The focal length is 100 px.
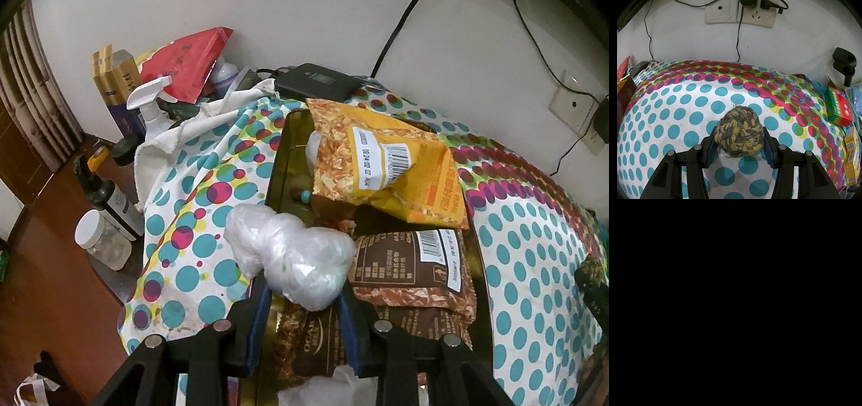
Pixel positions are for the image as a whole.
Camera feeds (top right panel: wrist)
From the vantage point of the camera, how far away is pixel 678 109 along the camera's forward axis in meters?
0.143

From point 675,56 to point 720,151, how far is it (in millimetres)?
345

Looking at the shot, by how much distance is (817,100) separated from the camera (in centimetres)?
18.4

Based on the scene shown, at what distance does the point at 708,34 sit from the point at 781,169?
11.74 inches

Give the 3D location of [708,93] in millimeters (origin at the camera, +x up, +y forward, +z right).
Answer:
(12, 173, -58)

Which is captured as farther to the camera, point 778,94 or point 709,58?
point 709,58

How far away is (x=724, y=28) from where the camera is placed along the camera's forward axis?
0.191 meters

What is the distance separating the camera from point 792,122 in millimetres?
140

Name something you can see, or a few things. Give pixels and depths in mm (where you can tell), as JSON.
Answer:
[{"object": "woven yellow-and-grey rope ball", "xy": [740, 132]}, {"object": "green-red medicine box", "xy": [838, 107]}, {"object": "dotted tablecloth", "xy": [678, 115], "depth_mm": 135}]

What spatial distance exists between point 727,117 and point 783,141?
9.1 centimetres

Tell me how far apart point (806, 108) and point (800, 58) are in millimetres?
144

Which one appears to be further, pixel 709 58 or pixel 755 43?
pixel 709 58

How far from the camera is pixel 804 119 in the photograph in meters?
0.145

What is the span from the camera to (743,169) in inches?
3.64

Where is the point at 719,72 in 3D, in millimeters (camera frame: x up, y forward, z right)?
(67, 222, -48)

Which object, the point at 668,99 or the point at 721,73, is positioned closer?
the point at 668,99

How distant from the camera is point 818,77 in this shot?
0.227 meters

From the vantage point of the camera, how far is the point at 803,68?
22.7cm
